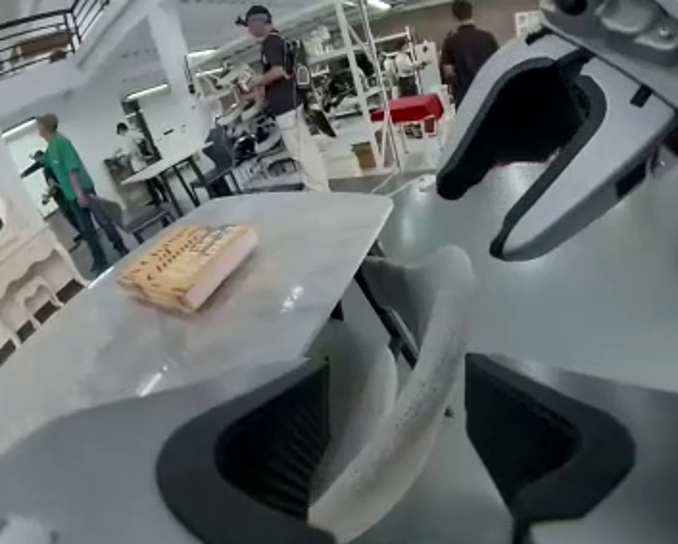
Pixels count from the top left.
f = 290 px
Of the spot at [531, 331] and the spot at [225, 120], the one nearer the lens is the spot at [531, 331].
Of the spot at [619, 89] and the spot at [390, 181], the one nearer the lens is the spot at [619, 89].
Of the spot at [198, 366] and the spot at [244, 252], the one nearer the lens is the spot at [198, 366].
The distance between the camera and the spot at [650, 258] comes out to 93.8cm.
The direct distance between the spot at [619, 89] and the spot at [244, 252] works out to 49.0cm.
